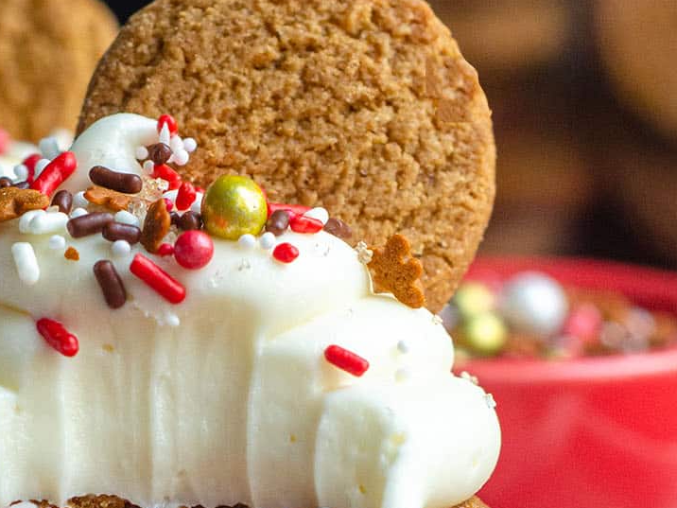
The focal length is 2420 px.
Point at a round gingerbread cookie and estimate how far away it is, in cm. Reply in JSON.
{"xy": [320, 99], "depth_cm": 24.7}
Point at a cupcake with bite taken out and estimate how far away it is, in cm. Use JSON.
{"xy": [182, 438], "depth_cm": 23.0}
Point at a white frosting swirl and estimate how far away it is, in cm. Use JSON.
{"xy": [167, 381], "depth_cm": 22.9}
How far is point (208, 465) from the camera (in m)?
0.231
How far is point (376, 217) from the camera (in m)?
0.246
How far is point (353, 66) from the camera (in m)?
0.246
